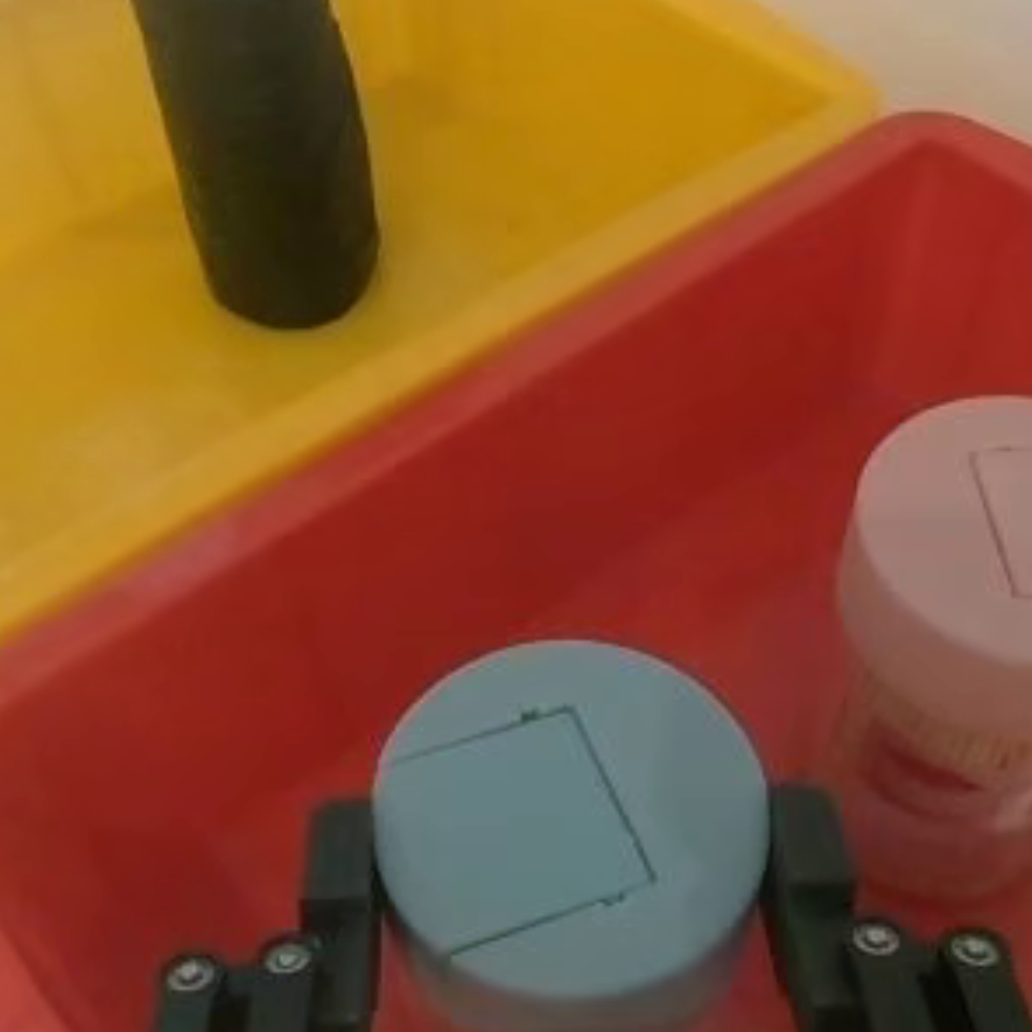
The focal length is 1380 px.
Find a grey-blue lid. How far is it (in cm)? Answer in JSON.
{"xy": [571, 823], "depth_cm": 16.3}
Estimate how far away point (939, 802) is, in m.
0.22
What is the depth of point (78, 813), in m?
0.22
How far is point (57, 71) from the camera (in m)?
0.34
